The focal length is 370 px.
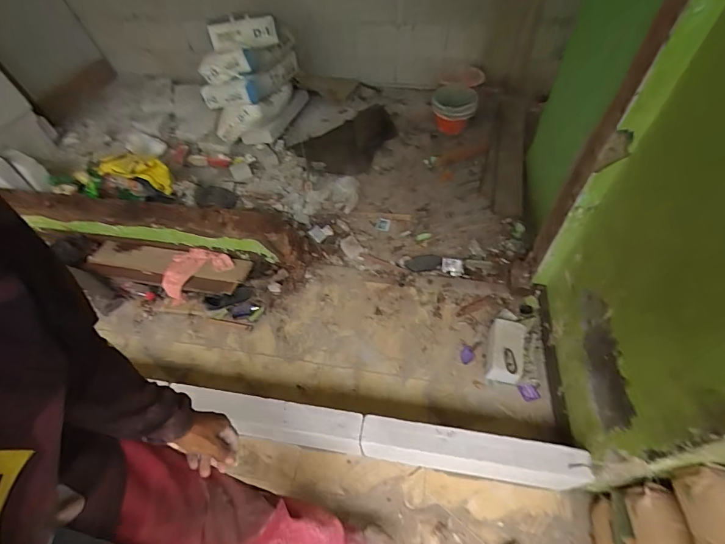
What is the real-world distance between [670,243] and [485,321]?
760 millimetres

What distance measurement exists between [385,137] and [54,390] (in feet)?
8.01

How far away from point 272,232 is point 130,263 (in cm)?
72.8

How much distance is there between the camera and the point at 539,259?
1.42 meters

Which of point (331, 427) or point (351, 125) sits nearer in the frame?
point (331, 427)

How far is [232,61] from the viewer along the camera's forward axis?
2.10 m

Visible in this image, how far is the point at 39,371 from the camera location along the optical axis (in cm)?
25.3

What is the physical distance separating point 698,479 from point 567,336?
550 millimetres

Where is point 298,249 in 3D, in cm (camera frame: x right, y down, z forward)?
(-29.5, -10.2, 167.8)

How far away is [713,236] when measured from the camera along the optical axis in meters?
0.68

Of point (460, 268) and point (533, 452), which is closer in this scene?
point (533, 452)

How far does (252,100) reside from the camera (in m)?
2.22

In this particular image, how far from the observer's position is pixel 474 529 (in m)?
1.06

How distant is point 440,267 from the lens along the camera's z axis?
1.67 metres

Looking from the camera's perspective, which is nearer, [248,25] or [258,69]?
[248,25]

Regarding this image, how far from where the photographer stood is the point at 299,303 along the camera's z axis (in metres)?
1.60

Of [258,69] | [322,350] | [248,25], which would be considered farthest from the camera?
[258,69]

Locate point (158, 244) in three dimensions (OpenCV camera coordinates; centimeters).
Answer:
(-96.4, -13.2, 173.7)

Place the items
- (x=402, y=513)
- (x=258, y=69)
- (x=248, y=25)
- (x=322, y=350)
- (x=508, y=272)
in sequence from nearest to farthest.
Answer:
(x=402, y=513), (x=322, y=350), (x=508, y=272), (x=248, y=25), (x=258, y=69)

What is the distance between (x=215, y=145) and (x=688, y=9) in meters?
2.32

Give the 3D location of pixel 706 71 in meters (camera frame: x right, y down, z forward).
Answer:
(0.738, -0.431, 0.785)

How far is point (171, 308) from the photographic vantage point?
160.5cm

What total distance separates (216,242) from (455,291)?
42.77 inches
